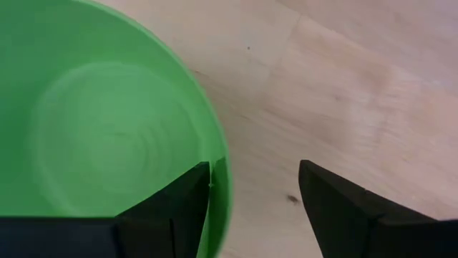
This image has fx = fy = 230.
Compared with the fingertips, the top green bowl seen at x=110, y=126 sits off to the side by seven centimetres left.
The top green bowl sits eleven centimetres from the camera.
